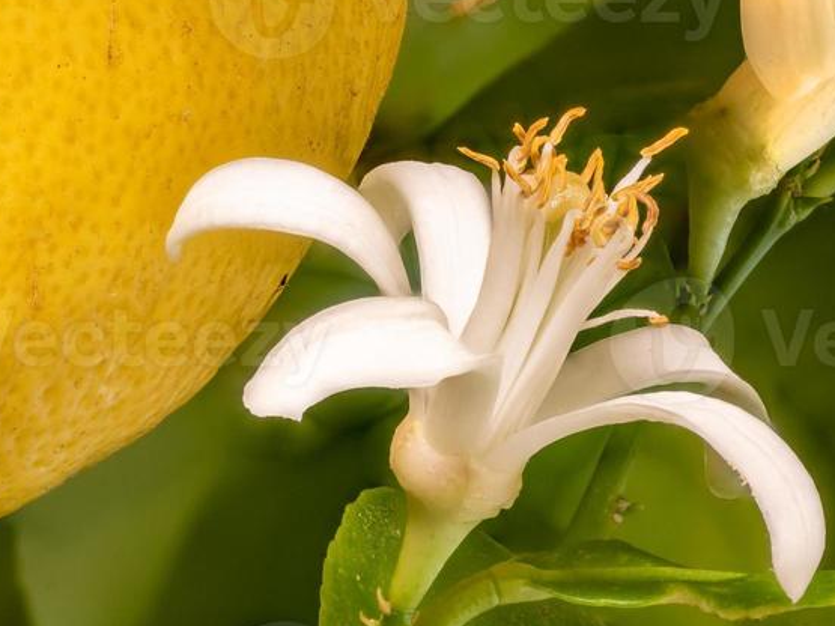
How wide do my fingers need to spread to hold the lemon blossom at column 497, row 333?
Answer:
4.7 cm
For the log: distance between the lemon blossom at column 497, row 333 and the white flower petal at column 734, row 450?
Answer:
1.8 cm
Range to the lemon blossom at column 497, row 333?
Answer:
21.8 cm
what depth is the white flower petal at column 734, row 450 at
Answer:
21.1 cm
